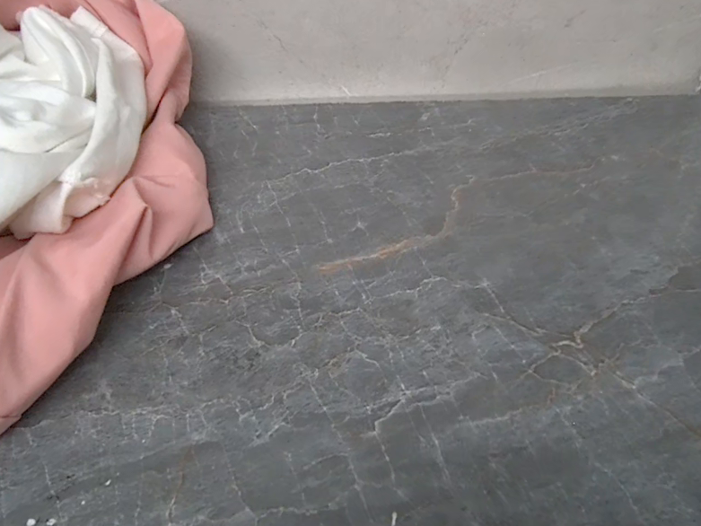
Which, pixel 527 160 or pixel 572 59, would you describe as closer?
pixel 527 160

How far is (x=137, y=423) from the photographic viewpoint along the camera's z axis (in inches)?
10.27

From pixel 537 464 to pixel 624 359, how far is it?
0.232 feet

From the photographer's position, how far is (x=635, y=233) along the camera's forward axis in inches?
13.24

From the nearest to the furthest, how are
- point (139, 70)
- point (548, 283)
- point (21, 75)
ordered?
point (548, 283) < point (21, 75) < point (139, 70)

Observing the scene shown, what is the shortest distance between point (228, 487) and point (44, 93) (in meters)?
0.20

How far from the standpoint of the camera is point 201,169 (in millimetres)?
349

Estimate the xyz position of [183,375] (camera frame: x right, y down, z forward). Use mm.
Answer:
(-76, 48, 278)

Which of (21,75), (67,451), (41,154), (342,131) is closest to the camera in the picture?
(67,451)

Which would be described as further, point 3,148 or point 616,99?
point 616,99

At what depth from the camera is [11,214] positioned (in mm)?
266

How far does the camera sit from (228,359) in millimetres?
284

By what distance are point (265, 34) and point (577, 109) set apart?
23.6 cm

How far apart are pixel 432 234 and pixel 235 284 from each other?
0.11 meters

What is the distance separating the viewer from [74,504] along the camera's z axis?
0.24 m

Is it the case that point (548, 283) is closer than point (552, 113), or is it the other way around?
point (548, 283)

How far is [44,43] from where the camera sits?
13.18 inches

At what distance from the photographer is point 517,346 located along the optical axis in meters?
0.28

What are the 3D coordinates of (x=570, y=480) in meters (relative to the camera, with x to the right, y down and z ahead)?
(0.087, 0.081, 0.237)

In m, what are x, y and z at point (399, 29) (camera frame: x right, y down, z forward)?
(0.037, -0.165, 0.451)

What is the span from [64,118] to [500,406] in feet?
0.80

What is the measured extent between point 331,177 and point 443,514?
21.1cm

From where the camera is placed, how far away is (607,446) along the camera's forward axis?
247mm
